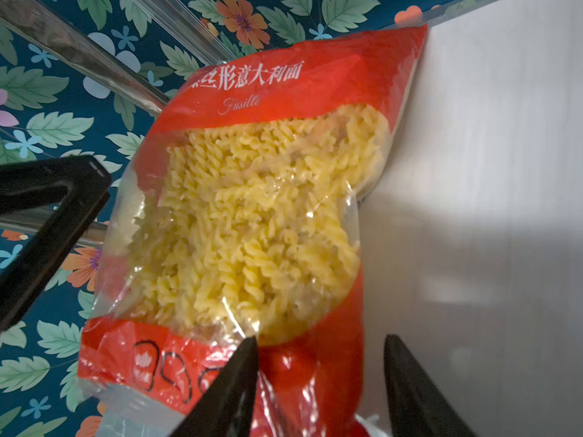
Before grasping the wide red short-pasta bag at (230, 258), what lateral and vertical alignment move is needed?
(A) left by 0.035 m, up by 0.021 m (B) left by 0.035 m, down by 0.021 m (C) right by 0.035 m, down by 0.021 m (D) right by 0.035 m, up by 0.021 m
(A) left by 0.035 m, up by 0.021 m
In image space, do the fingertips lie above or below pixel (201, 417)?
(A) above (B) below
(A) above
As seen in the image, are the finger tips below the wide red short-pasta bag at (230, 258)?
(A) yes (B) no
(A) yes
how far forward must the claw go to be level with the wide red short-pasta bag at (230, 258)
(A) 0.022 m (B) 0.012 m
(A) 0.022 m
